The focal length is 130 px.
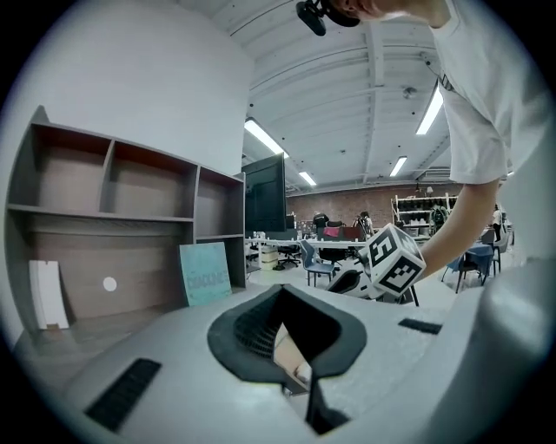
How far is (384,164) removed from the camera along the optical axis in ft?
10.37

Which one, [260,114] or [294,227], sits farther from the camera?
[294,227]

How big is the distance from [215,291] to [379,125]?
3293 mm

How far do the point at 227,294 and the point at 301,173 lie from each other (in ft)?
11.77

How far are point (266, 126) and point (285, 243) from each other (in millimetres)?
2384

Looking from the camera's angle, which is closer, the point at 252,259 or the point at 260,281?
the point at 260,281

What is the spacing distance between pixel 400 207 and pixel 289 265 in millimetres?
4166

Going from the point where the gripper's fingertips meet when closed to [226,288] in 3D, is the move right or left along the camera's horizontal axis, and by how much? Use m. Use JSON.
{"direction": "left", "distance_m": 0.208}

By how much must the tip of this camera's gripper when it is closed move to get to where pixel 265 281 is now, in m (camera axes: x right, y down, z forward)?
(-0.274, 1.146, 2.342)

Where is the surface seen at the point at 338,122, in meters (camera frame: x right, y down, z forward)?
(1.096, -1.818, 1.975)

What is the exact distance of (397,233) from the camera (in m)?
0.16

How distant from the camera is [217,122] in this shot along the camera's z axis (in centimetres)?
63.4

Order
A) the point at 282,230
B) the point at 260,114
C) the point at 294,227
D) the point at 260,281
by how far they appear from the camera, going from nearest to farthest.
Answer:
the point at 282,230
the point at 260,114
the point at 260,281
the point at 294,227

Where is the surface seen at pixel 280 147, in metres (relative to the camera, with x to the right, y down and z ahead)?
(0.023, -1.308, 2.172)

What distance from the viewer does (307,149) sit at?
2.92m

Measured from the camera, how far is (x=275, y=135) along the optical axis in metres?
2.45

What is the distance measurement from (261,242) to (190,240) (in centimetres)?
274.0

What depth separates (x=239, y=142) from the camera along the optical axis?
80.2 centimetres

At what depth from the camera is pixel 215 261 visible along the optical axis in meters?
0.45

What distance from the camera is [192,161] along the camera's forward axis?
0.42 m

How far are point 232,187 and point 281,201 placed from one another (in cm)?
48.4

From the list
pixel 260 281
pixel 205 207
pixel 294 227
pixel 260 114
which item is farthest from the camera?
pixel 294 227

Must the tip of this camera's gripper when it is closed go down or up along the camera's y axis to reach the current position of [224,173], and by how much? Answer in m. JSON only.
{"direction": "up", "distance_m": 0.268}

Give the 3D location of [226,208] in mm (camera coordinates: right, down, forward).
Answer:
(-294, -69, 704)

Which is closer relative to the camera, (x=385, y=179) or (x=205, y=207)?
(x=205, y=207)

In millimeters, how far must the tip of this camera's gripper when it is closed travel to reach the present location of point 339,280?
212

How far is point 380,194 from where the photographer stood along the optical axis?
3.92m
